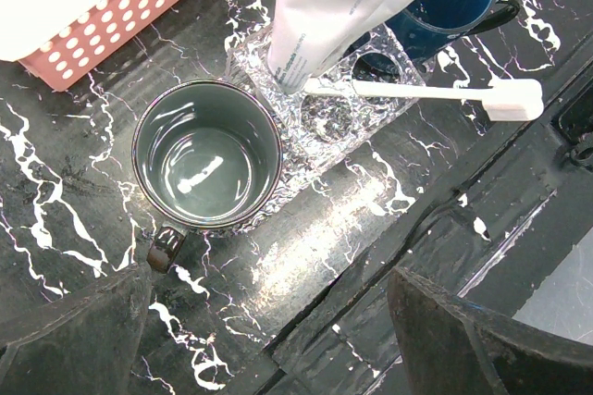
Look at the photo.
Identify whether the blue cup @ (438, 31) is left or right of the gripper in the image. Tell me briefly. The blue cup @ (438, 31) lies to the gripper's right.
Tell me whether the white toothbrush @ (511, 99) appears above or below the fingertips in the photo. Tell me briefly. In the photo, the white toothbrush @ (511, 99) is above the fingertips.
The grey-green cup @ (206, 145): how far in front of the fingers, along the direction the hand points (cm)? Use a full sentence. The remaining forward travel before the fingers are even with the grey-green cup @ (206, 145) is 17.4 centimeters.
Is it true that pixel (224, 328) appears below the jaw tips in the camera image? Yes.
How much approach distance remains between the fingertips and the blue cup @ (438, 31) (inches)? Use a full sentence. The gripper's remaining advance to be level with the blue cup @ (438, 31) is 7.8 inches.
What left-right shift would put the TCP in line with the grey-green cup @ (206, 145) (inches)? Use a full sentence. The left/right displacement of the grey-green cup @ (206, 145) relative to the tool tip is 2.0 inches to the left.
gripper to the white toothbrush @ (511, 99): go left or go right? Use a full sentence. Relative to the end effector, the white toothbrush @ (511, 99) falls on the right.
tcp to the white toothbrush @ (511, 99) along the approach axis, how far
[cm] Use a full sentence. Depth-wise, along the approach, the white toothbrush @ (511, 99) lies in front of the fingers by 11.4 centimeters.
